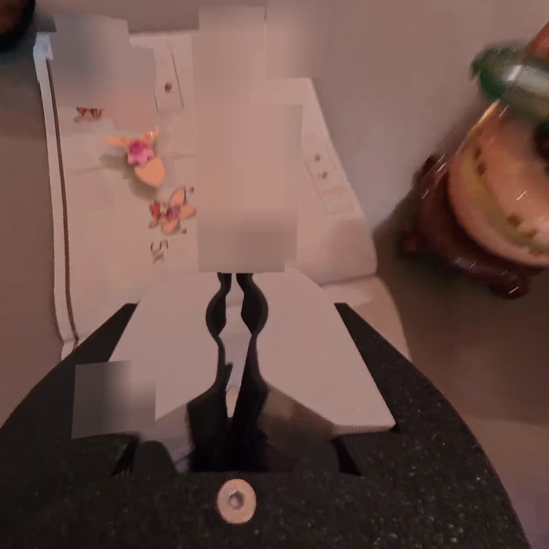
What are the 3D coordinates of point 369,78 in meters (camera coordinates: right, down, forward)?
(0.065, -0.139, 0.242)

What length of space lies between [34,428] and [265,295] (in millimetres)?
63

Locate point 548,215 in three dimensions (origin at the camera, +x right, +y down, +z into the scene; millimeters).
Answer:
(104, -23, 140)

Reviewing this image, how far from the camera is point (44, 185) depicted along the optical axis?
0.589 feet

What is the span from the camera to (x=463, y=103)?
9.74 inches

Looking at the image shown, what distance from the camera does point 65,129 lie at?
191 millimetres

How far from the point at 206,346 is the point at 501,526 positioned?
61mm

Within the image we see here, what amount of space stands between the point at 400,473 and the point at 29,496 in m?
0.062

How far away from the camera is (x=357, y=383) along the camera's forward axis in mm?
74

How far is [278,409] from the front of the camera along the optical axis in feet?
0.224

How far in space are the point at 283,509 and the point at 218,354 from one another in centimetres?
3.6

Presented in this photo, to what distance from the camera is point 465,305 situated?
0.204 meters

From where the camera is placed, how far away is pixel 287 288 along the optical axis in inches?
4.01

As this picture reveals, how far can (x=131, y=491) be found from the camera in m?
0.048

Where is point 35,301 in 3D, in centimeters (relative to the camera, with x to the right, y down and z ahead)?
(-12.9, 1.4, 16.1)

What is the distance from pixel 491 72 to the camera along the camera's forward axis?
5.26 inches
